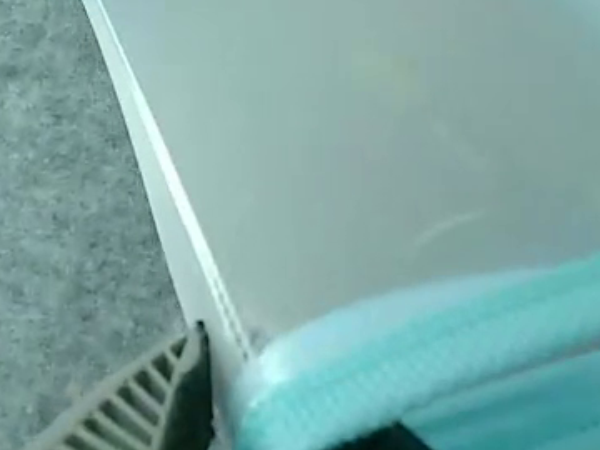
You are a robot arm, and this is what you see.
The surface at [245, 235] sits 6.1 inches from the camera.
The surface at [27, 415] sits 8.0 inches from the camera.
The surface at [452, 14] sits 8.1 inches from the camera.
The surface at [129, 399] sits 4.3 inches from the camera.
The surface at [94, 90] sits 8.9 inches from the camera.
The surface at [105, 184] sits 8.6 inches from the camera.
